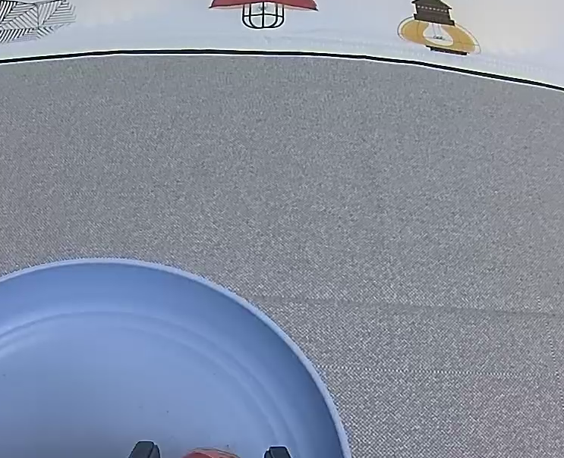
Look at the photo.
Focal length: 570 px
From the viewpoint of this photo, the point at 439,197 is 31.0 cm away.
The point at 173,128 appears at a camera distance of 33.7 cm.
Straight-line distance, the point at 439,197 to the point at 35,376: 22.8 cm.
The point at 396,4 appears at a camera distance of 43.9 cm.
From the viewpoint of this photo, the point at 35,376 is 21.8 cm away.
